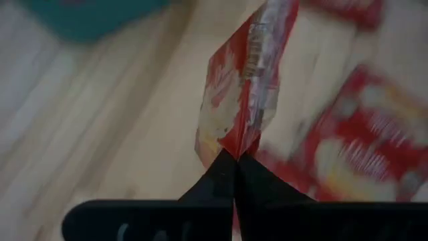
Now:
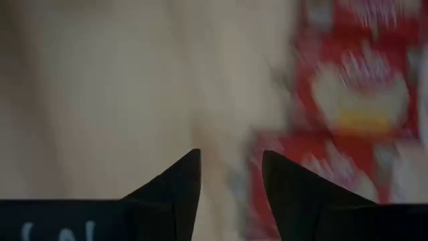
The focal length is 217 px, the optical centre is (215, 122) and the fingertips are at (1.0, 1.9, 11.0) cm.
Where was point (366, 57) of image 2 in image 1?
[367, 152]
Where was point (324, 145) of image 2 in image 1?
[306, 186]
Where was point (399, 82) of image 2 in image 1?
[389, 182]
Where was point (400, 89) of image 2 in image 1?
[387, 188]
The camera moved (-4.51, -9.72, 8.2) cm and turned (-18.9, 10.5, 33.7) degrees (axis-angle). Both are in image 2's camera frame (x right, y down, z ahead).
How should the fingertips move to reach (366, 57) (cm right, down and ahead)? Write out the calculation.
Match in image 1: (367, 152)
Lens distortion: small
Without the rotation = (367, 152) rotated by (18.9, -10.5, -33.7) degrees = (295, 8)
Shift in x = 295 − 366 = -71 px
Pixels from centre = 295 − 215 = 80 px
Depth = (focal length × move right − pixels from centre × move ahead) ÷ shift = (217 × (-4.51) − 80 × 8.2) ÷ (-71) = (-978.67 − 656) ÷ (-71) = -1634.67 ÷ (-71) = 23.0 cm
Right of the camera = (x − centre x) × depth ÷ focal length = (366 − 215) × 23.0 ÷ 217 = 16.0 cm
Down from the camera = (y − centre y) × depth ÷ focal length = (57 − 122) × 23.0 ÷ 217 = -6.9 cm
Offset = (right, down, depth) − fingertips = (16.0, -6.9, 23.0) − (1.0, 1.9, 11.0) = (15.0, -8.8, 12.0) cm
Between the fingers? no
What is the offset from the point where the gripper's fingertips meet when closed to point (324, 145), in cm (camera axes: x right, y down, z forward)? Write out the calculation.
Match in image 1: (306, 186)
Lens distortion: small
Without the rotation = (306, 186) rotated by (18.9, -10.5, -33.7) degrees = (262, 69)
Shift in y = 69 − 145 = -76 px
Pixels from centre = 69 − 122 = -53 px
Depth = (focal length × move down − pixels from centre × move ahead) ÷ shift = (217 × (-9.72) − (-53) × 8.2) ÷ (-76) = (-2109.24 − (-434.6)) ÷ (-76) = -1674.64 ÷ (-76) = 22.0 cm
Right of the camera = (x − centre x) × depth ÷ focal length = (324 − 215) × 22.0 ÷ 217 = 11.1 cm
Down from the camera = (y − centre y) × depth ÷ focal length = (145 − 122) × 22.0 ÷ 217 = 2.3 cm
Offset = (right, down, depth) − fingertips = (11.1, 2.3, 22.0) − (1.0, 1.9, 11.0) = (10.1, 0.4, 11.0) cm
Between the fingers? no
